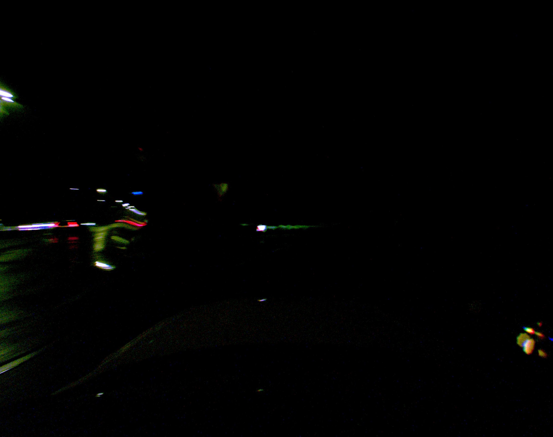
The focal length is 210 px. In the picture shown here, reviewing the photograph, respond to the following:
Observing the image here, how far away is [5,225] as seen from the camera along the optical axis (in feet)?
70.7

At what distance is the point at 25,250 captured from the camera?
10171 millimetres

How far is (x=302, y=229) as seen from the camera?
20705 millimetres

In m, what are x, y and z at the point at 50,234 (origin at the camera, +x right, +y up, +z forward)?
(-21.89, -1.63, 19.67)

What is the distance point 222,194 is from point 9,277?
6.46m

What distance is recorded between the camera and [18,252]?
979cm

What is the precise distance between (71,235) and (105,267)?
20.6 m

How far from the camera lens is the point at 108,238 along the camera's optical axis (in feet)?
17.8

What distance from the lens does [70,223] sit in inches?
812

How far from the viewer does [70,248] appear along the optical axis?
36.0 ft

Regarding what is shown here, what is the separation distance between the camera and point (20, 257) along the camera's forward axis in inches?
335

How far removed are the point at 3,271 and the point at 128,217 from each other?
38686 mm

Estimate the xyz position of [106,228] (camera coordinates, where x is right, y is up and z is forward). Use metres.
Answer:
(-4.62, -0.29, 5.51)

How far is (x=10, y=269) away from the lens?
6.52 meters

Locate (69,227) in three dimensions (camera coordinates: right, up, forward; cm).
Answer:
(-2084, -100, 2049)
